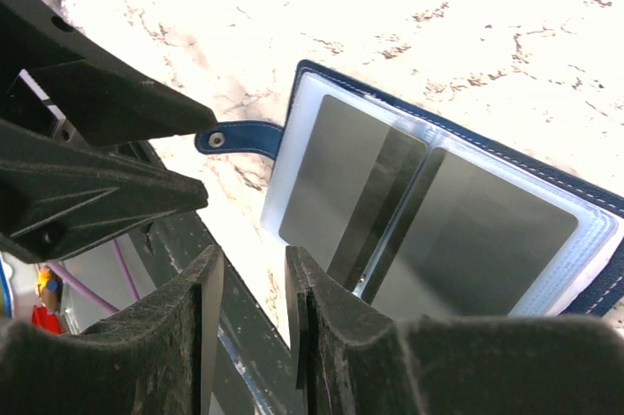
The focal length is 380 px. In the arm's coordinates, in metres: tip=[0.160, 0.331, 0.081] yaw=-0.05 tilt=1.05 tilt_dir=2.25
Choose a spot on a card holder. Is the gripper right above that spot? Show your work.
Card holder: at (621, 271)
Spot straight below the gripper: (351, 228)
Offset right in the picture: about 0.100 m
Offset up in the picture: about 0.003 m
Picture right, in the arm's axes = (cos(yaw), sin(yaw)) = (cos(-0.05), sin(-0.05)) = (0.999, -0.050)
Picture up, in the arm's axes = (-sin(yaw), cos(yaw)) = (0.050, 0.999)
Move = offset right * picture right + offset up * picture up = 0.100 * (0.999, -0.050) + 0.003 * (0.050, 0.999) = (0.100, -0.002) m
Goal = tip + move = (0.160, 0.331) + (0.100, -0.002) = (0.260, 0.329) m
Length of the move = sqrt(0.100^2 + (-0.002)^2) = 0.100 m
Lined up (within 0.02 m)? 0.100 >= 0.02, so no
